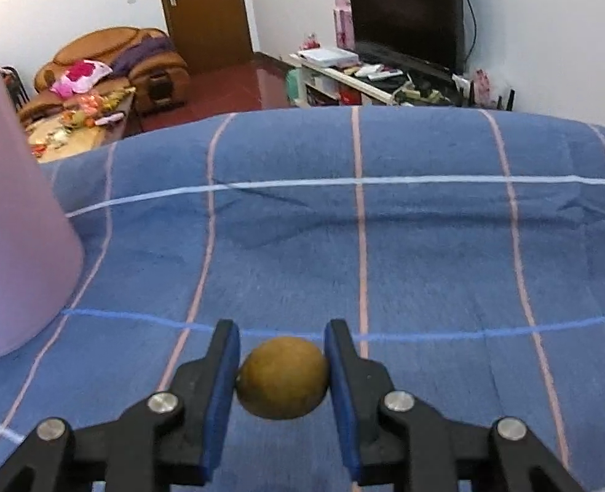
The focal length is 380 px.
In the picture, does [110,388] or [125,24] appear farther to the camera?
[125,24]

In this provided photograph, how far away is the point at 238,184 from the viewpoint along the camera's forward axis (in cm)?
22.3

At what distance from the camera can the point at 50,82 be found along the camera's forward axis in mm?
2655

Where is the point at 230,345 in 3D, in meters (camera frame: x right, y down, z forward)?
(-0.021, 0.029, 0.107)

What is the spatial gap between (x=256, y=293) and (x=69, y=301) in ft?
0.419

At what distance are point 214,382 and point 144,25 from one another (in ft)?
13.749

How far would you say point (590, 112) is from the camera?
0.901 meters

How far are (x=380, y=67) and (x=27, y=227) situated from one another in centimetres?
172.0

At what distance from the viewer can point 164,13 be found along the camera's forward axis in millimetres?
3217

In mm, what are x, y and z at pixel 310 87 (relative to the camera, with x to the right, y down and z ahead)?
(54, -942, 2108)

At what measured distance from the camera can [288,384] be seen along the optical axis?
9.8cm

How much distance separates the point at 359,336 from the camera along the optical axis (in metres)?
0.178

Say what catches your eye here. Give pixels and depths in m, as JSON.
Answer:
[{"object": "blue checked cloth", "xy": [414, 246], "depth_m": 0.200}, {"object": "small brown-green round fruit", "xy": [282, 377], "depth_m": 0.099}]

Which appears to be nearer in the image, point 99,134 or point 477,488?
point 477,488

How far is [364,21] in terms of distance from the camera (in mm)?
1645

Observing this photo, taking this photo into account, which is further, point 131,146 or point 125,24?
point 125,24

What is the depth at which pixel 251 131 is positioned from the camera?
0.233 metres

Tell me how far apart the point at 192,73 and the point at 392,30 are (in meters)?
2.916
